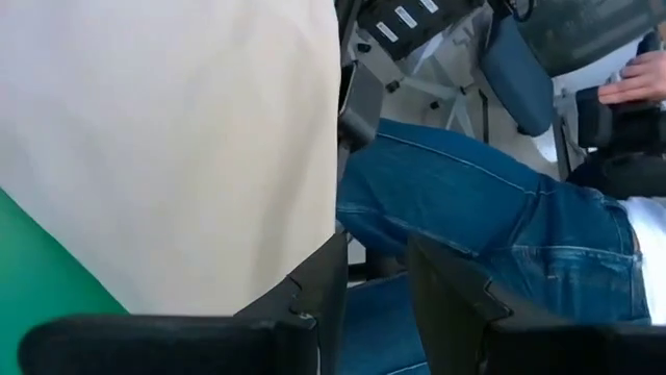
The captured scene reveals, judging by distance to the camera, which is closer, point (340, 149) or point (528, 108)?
point (340, 149)

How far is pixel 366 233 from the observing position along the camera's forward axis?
0.429 meters

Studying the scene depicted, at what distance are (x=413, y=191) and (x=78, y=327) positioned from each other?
42.3 cm

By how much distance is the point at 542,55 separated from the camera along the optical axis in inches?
58.99

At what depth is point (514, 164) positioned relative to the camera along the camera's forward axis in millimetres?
514

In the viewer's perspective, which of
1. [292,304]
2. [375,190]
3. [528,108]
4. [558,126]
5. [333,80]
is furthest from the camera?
[558,126]

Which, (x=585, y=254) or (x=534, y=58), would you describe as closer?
(x=585, y=254)

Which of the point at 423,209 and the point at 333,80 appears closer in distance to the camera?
the point at 333,80

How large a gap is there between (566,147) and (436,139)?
1.738 metres

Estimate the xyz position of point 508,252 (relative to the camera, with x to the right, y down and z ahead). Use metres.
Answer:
(0.235, 0.084, 0.458)

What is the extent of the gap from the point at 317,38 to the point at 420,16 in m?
0.447

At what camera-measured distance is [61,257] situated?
12.6cm

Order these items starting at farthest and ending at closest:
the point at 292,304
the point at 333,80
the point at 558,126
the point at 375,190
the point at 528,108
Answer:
the point at 558,126, the point at 528,108, the point at 375,190, the point at 333,80, the point at 292,304

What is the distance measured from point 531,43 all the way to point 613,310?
4.751 feet

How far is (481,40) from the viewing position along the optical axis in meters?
1.396

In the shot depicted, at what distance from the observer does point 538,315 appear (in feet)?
0.192

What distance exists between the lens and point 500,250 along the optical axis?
1.513 feet

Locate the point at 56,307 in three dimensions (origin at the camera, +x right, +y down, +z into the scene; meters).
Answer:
(-0.102, 0.043, 0.122)

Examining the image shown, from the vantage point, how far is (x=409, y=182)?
17.25 inches

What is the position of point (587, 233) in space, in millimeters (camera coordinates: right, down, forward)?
(337, 57, 446)

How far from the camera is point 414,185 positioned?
0.439 m

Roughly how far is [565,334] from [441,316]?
0.125 feet
